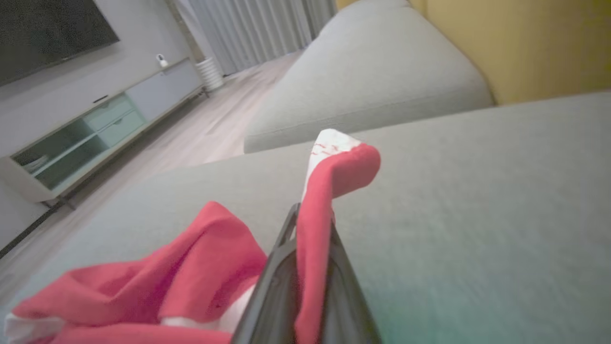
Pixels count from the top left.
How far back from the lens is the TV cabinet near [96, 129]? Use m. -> 1.836 meters
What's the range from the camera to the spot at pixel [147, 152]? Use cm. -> 208.6 centimeters
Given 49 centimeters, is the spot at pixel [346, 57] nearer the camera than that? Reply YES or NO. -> NO
